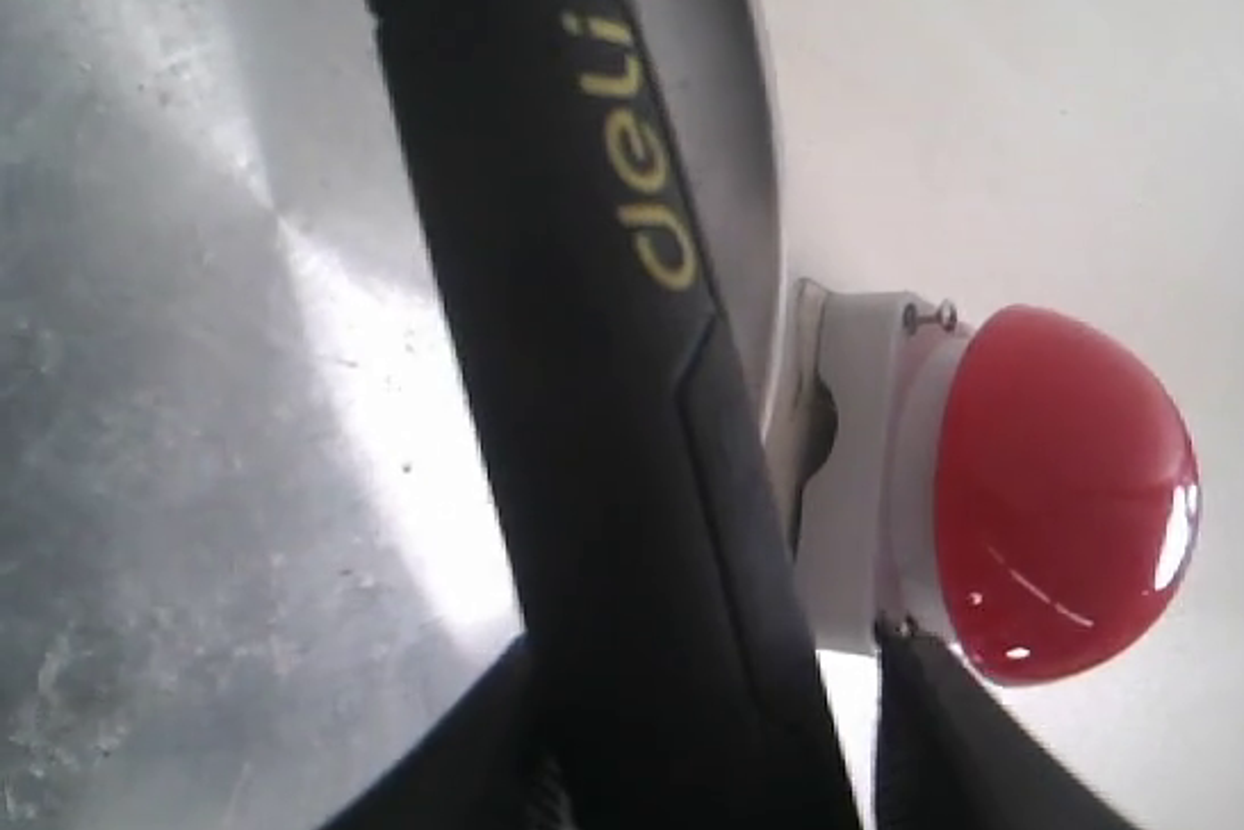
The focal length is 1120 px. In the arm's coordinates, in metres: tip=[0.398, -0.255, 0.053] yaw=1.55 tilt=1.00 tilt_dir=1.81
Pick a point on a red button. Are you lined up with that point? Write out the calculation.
Red button: at (1062, 491)
Where the gripper would land if it went straight down: (342, 610)
Offset right in the picture: about 0.135 m
Offset up in the picture: about 0.001 m
Picture right, in the arm's axes = (cos(yaw), sin(yaw)) = (cos(1.55), sin(1.55)) = (0.021, 1.000)
Picture up, in the arm's axes = (-sin(yaw), cos(yaw)) = (-1.000, 0.021)
Move = offset right * picture right + offset up * picture up = 0.135 * (0.021, 1.000) + 0.001 * (-1.000, 0.021) = (0.002, 0.135) m
New position = tip + move = (0.398, -0.255) + (0.002, 0.135) = (0.400, -0.120) m
Distance to move = sqrt(0.002^2 + 0.135^2) = 0.135 m
Lined up (within 0.02 m)? 0.135 >= 0.02, so no
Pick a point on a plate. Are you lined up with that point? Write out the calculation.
Plate: at (208, 491)
Where the gripper would land if it went straight down: (342, 610)
Offset right in the picture: about -0.016 m
Offset up in the picture: about 0.020 m
Picture right, in the arm's axes = (cos(yaw), sin(yaw)) = (cos(1.55), sin(1.55)) = (0.021, 1.000)
Picture up, in the arm's axes = (-sin(yaw), cos(yaw)) = (-1.000, 0.021)
Move = offset right * picture right + offset up * picture up = -0.016 * (0.021, 1.000) + 0.020 * (-1.000, 0.021) = (-0.020, -0.016) m
New position = tip + move = (0.398, -0.255) + (-0.020, -0.016) = (0.378, -0.271) m
Distance to move = sqrt((-0.020)^2 + (-0.016)^2) = 0.026 m
Lined up (within 0.02 m)? 0.026 >= 0.02, so no
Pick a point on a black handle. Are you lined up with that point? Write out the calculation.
Black handle: at (614, 375)
Where the gripper would land if it went straight down: (342, 610)
Offset right in the picture: about -0.026 m (measured in the arm's xy plane; from this camera angle, the point appears right of the landing spot)
Offset up in the picture: about 0.039 m
Picture right, in the arm's axes = (cos(yaw), sin(yaw)) = (cos(1.55), sin(1.55)) = (0.021, 1.000)
Picture up, in the arm's axes = (-sin(yaw), cos(yaw)) = (-1.000, 0.021)
Move = offset right * picture right + offset up * picture up = -0.026 * (0.021, 1.000) + 0.039 * (-1.000, 0.021) = (-0.040, -0.025) m
New position = tip + move = (0.398, -0.255) + (-0.040, -0.025) = (0.358, -0.280) m
Distance to move = sqrt((-0.040)^2 + (-0.025)^2) = 0.047 m
Lined up (within 0.02 m)? 0.047 >= 0.02, so no
